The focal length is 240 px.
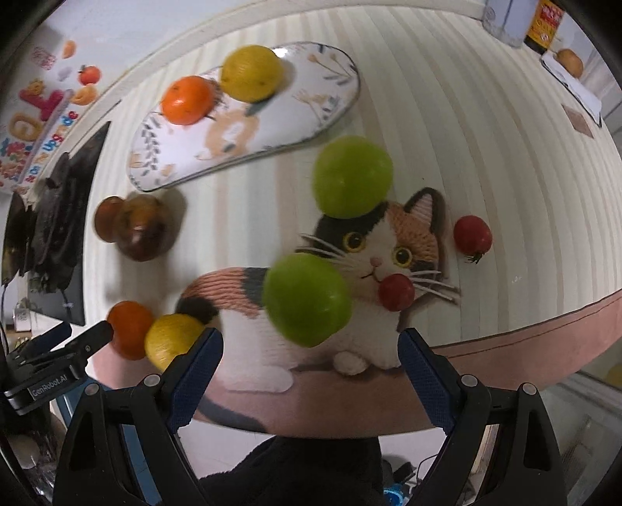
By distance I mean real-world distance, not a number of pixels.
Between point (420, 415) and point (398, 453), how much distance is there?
1.015 m

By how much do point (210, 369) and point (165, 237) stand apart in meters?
0.158

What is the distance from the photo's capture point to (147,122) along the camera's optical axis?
22.1cm

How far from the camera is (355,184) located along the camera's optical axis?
0.143 m

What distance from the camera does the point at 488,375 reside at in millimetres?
147

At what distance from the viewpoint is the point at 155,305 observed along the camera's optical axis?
0.219m

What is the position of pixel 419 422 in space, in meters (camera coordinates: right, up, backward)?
(0.094, -0.136, -0.157)

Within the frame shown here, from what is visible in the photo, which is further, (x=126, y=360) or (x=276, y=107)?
(x=126, y=360)

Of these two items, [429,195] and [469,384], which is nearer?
[469,384]

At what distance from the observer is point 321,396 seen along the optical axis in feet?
0.579

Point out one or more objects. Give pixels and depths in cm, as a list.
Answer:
- green apple (307,299): 13.9 cm
- plate (311,105): 19.0 cm

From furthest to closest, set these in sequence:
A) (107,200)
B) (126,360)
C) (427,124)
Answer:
(126,360)
(107,200)
(427,124)

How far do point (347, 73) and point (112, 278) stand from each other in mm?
366

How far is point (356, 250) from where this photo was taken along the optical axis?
0.181 meters

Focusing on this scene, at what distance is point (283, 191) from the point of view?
197 mm

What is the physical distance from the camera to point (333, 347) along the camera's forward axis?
0.178 m

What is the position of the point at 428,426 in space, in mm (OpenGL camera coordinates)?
(103, -141, -155)

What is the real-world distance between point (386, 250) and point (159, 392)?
167mm
